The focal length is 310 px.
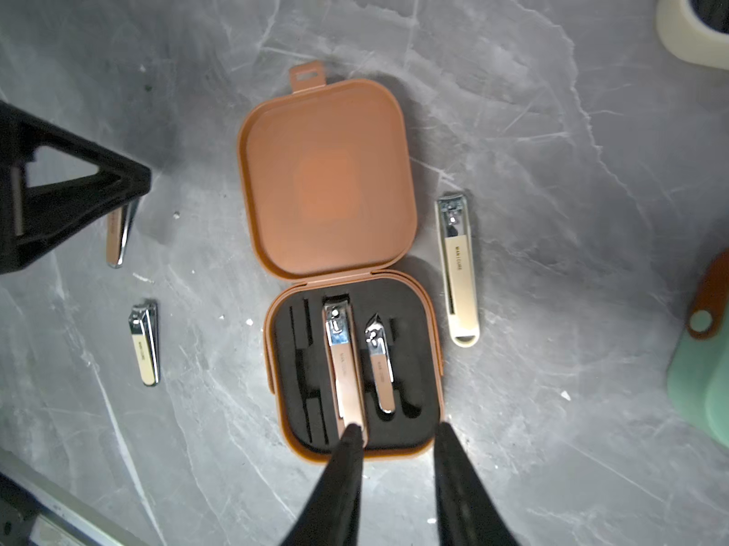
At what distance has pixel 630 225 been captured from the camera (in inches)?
6.82

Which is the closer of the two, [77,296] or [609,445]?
[609,445]

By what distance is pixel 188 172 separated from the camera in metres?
0.23

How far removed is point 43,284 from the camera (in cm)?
25.4

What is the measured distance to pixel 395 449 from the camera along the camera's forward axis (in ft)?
0.63

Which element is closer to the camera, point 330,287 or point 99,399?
point 330,287

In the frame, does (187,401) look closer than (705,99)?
No

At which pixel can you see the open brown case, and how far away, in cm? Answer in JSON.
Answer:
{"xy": [326, 174], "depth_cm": 18.9}

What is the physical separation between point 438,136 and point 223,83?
6.10 inches

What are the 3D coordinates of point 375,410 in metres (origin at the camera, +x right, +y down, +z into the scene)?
(0.008, 0.080, 0.193)

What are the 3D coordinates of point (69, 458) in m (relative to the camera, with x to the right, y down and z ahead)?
(-0.232, 0.136, 0.256)

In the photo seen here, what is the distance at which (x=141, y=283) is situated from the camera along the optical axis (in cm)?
23.8

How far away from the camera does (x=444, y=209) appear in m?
0.18

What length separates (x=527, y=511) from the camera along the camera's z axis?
191 mm

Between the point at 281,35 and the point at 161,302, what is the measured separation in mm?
197

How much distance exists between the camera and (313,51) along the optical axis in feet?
0.67

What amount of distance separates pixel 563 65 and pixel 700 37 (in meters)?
0.06

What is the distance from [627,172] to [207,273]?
0.914 ft

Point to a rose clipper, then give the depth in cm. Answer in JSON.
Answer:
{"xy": [117, 234], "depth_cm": 23.6}
